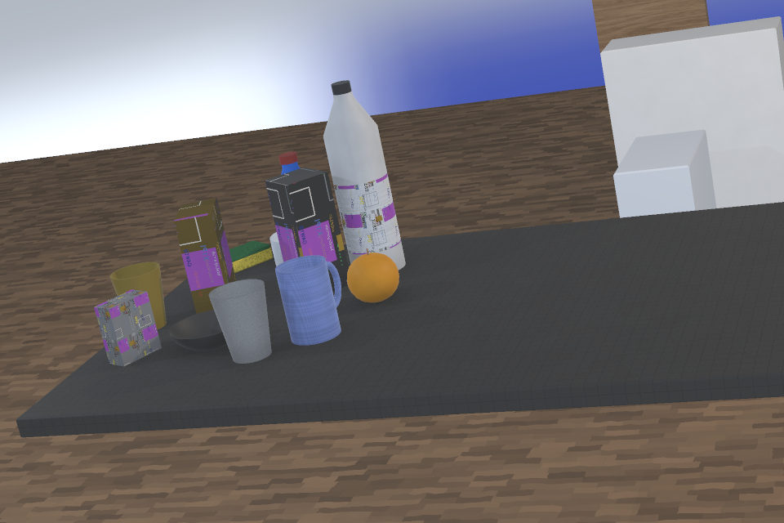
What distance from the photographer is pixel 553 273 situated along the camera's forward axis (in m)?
2.290

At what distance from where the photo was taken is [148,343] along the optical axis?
2.297 metres

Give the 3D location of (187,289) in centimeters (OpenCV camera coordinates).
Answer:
(-34.7, 4.8, 258.7)

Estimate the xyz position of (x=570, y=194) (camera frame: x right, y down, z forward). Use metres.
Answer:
(0.613, -0.231, 5.240)

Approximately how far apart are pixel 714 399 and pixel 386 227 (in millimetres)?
761

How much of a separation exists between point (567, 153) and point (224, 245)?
3474 mm

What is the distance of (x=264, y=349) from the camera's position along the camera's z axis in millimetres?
2179

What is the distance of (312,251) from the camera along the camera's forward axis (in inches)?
94.02

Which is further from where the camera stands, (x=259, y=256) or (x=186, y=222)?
(x=259, y=256)

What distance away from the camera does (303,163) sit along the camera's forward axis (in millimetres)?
6516

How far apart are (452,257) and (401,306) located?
0.211 meters

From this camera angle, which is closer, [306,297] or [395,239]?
[306,297]

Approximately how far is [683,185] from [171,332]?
1582 mm

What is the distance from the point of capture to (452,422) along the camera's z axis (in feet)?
11.758

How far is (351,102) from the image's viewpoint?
7.848 feet

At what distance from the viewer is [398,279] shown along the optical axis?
7.600 ft

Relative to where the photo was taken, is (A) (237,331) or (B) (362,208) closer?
(A) (237,331)
